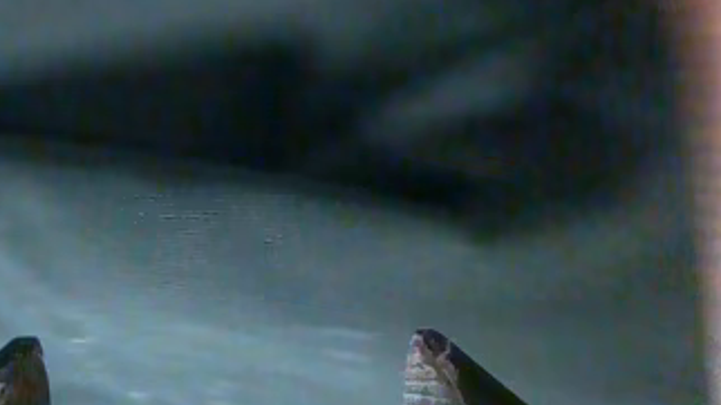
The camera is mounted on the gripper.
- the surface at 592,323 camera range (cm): 17
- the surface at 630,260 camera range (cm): 17
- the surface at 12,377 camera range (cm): 8
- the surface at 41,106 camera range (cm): 16
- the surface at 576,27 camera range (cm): 15
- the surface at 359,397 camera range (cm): 18
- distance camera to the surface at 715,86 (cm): 15
